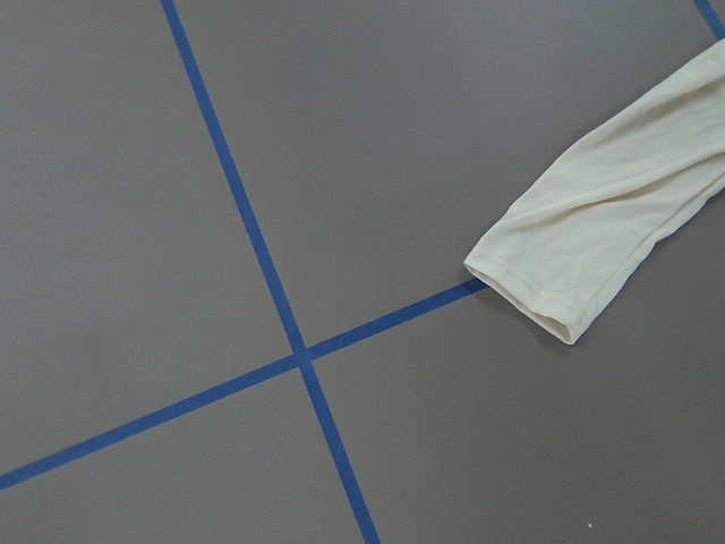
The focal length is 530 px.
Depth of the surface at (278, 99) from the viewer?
Close to 426 mm.
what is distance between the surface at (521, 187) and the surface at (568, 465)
roughly 203 mm
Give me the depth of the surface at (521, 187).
403 mm or so.
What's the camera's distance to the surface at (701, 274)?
About 383 mm.
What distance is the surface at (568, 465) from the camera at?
Around 364 mm.
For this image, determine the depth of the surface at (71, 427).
It's about 387 mm away.
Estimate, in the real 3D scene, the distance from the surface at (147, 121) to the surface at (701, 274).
Best guess: 443 mm.
